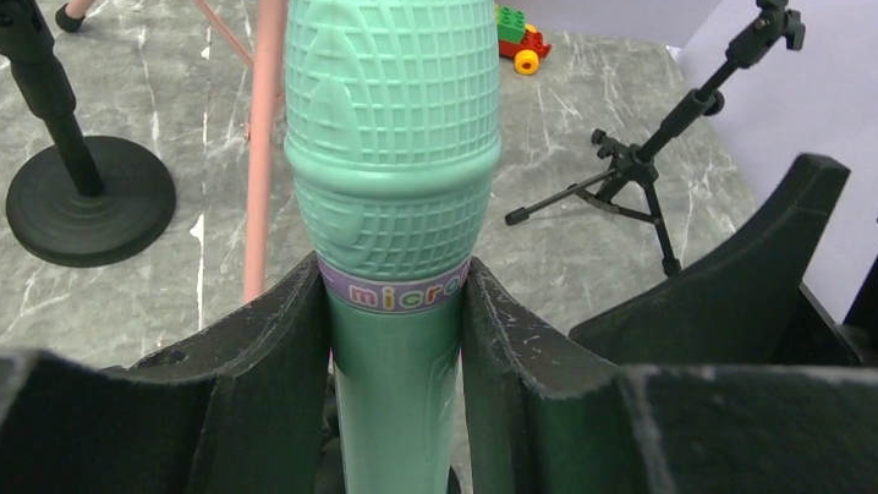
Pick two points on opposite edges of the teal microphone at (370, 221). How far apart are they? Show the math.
True size ~ 3.7 cm
Opposite edges: (303, 221), (482, 221)
Size in the image = 482 - 303 = 179 px
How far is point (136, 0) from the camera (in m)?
0.520
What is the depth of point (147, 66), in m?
0.481
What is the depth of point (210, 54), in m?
0.509
